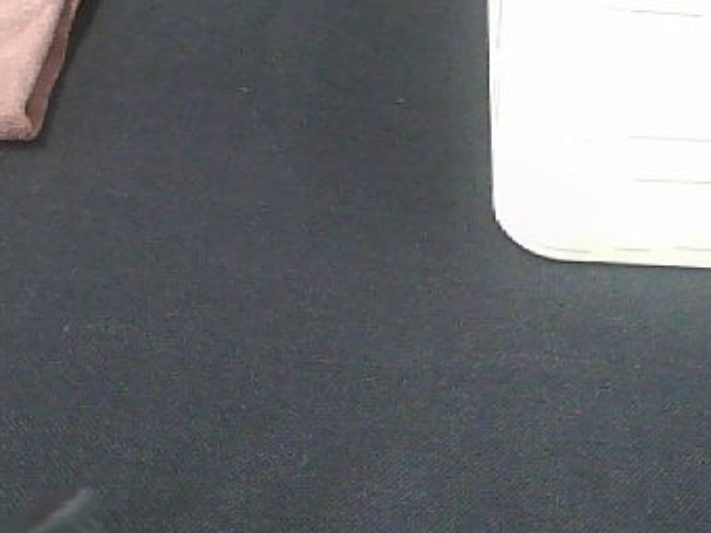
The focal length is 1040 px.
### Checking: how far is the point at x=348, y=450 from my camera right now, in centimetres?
roughly 39.6 centimetres

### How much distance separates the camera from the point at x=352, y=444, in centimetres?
roughly 39.8 centimetres

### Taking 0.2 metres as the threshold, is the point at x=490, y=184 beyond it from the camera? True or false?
true

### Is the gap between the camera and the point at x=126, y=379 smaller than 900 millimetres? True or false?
true

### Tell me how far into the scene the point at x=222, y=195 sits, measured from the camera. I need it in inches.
roughly 19.1 inches

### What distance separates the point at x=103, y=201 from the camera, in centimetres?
roughly 48.2 centimetres

